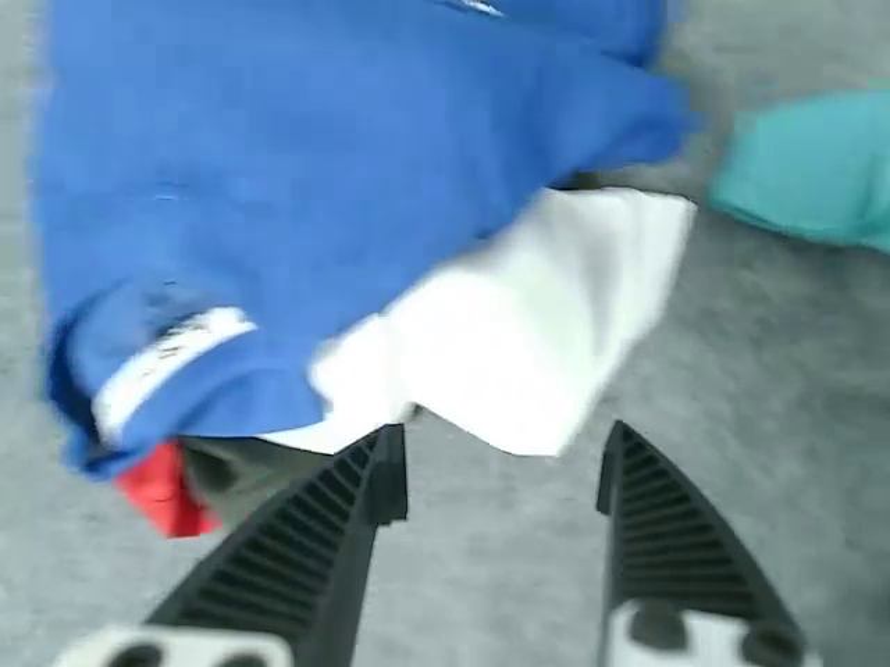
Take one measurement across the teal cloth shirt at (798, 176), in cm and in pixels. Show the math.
Actual size ≈ 6.0 cm
Edge pixels: (798, 99), (798, 236)
Apparent size = 236 - 99 = 137 px
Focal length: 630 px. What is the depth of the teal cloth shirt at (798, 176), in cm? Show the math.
Distance = focal length * actual size / apparent size = 630 * 6.0 / 137 = 27.6 cm
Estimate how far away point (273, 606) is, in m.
0.083
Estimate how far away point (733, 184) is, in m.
0.260
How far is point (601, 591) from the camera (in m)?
0.276
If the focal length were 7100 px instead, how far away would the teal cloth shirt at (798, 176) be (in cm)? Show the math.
Distance = focal length * actual size / apparent size = 7100 * 6.0 / 137 = 310.9 cm
